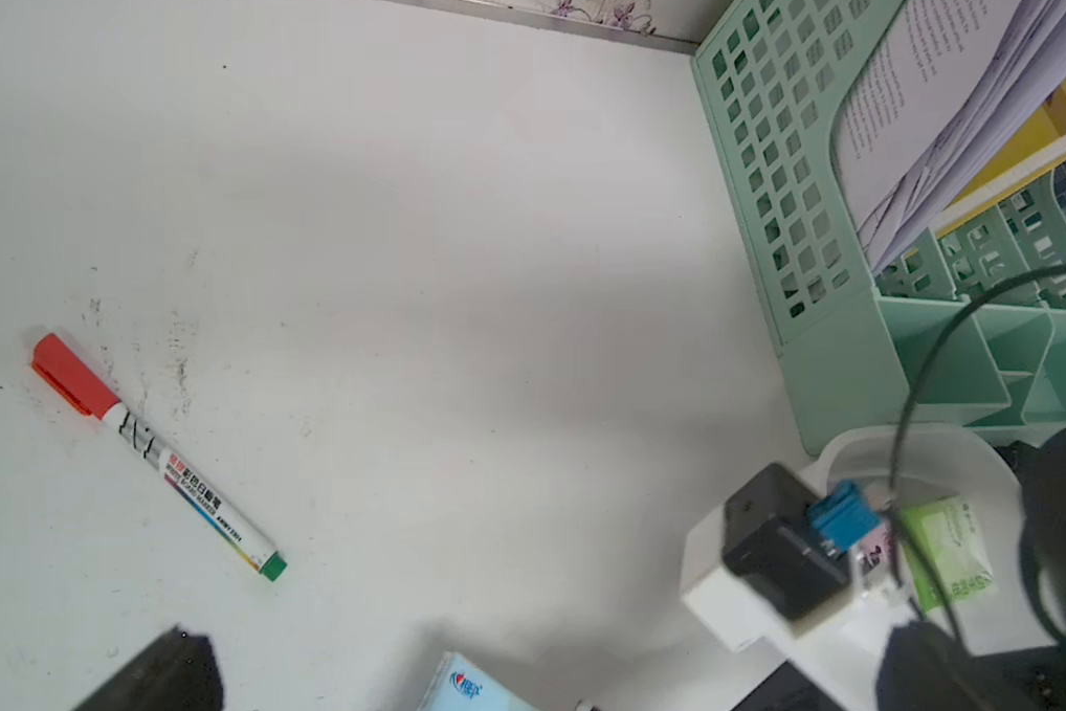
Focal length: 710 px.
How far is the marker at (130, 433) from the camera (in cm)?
30.1
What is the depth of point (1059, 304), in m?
0.534
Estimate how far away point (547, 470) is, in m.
0.384
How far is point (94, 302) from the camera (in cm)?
33.5
